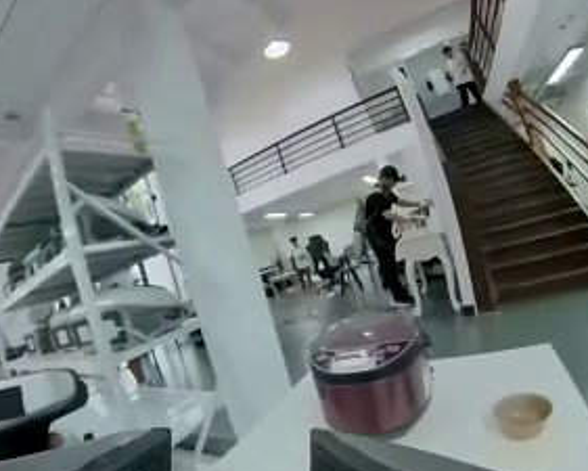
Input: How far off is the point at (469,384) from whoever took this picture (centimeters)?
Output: 74.7 cm
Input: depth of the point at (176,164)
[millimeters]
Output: 1270 mm
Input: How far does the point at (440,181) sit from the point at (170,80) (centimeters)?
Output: 224.1 cm
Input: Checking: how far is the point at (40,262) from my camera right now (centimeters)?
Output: 139.3 cm
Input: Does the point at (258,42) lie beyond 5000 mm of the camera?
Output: yes
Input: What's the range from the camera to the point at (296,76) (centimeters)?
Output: 749.7 cm
